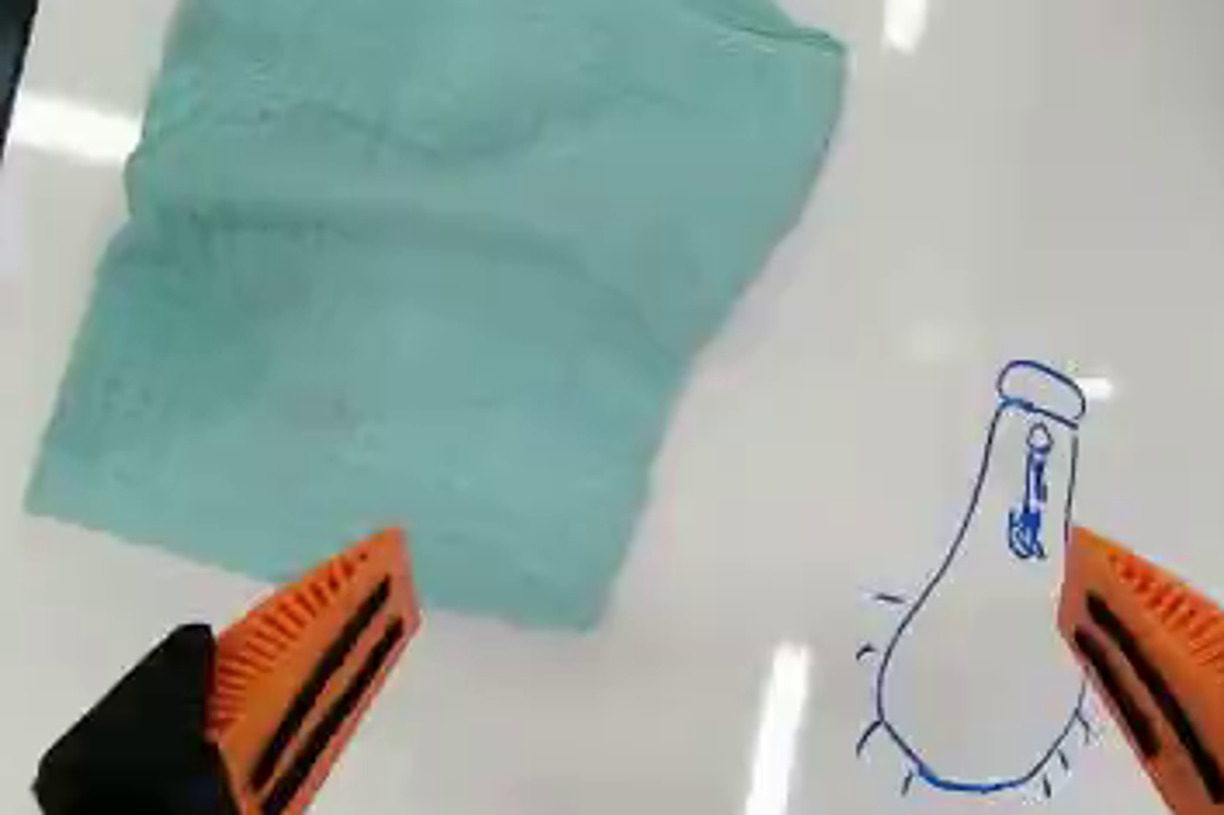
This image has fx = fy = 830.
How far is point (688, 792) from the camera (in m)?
0.28
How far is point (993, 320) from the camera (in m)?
0.33
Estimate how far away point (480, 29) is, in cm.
25.1
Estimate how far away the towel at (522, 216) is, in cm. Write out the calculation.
True span ≈ 17.9 cm
Edge pixels: (149, 99), (744, 286)
Span in pixels = √((744 - 149)² + (286 - 99)²) = 624 px
Distance from the camera = focal length · true span / span in pixels = 830 · 17.9 / 624 = 23.8 cm
